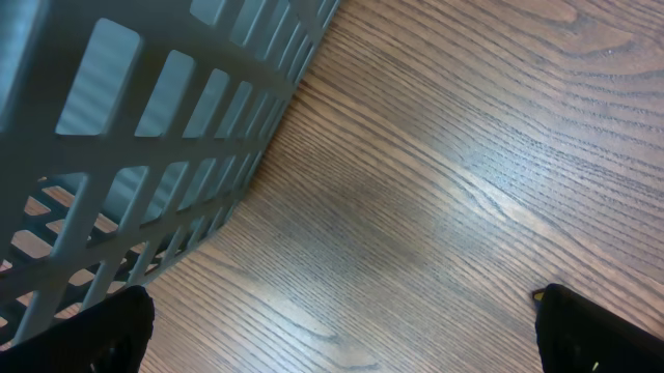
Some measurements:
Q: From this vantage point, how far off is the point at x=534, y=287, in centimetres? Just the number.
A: 23.6
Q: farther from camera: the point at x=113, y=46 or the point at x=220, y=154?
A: point at x=113, y=46
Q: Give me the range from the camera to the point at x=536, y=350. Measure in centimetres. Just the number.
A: 24.0
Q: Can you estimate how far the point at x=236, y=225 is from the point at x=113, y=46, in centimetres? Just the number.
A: 16.8
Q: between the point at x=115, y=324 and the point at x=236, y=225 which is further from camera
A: point at x=236, y=225
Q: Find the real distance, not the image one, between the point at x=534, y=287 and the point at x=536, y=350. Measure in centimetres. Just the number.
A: 4.7
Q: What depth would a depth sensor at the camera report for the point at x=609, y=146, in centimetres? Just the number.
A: 21.9
